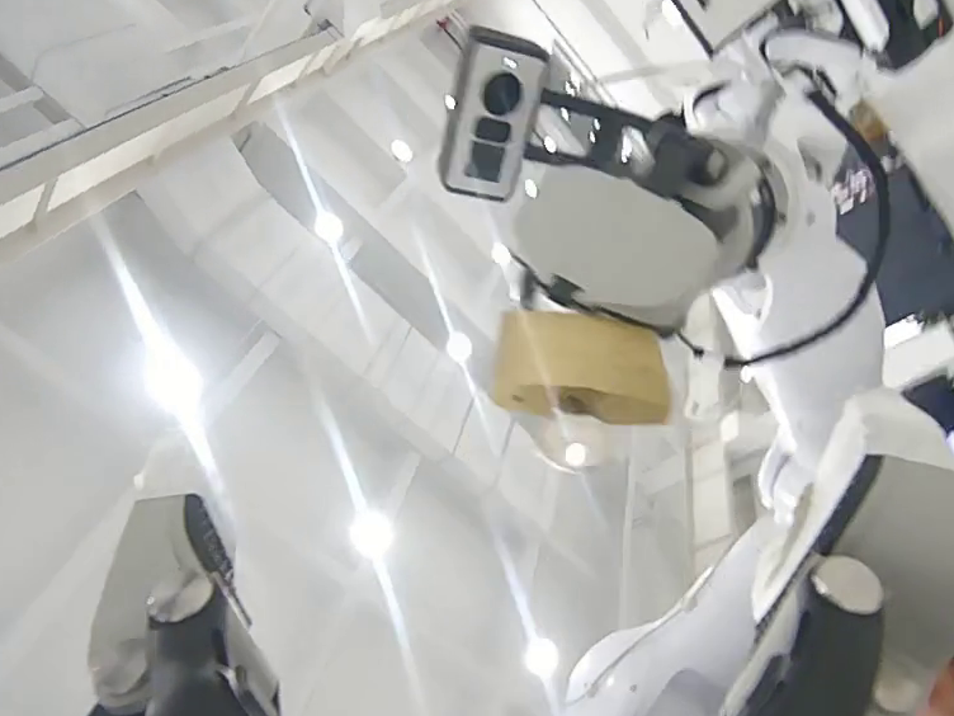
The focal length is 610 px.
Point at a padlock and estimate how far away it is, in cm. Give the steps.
Pixel: (586, 368)
Edge pixels: (494, 358), (667, 376)
Span in pixels = sqrt((667 - 494)^2 + (376 - 358)^2) = 174 px
Real span ≈ 4.6 cm
Depth = focal length * real span / span in pixels = 610 * 4.6 / 174 = 16.1 cm
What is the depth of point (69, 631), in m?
2.78
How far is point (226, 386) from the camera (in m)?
3.78
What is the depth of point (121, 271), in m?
3.62
